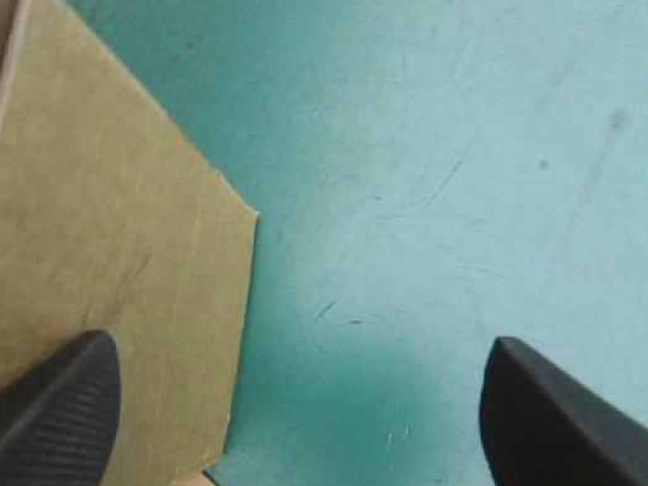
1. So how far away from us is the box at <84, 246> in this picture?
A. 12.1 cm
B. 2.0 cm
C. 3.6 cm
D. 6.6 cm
A.
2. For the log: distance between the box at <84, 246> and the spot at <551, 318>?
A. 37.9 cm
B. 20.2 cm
B.
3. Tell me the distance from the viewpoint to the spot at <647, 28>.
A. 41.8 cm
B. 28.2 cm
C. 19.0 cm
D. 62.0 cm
B.
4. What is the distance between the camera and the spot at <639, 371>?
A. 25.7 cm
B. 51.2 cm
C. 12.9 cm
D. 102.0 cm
A.
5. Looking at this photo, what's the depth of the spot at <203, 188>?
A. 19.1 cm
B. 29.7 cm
A.
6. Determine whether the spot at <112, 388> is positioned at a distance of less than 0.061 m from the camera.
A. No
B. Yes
A.
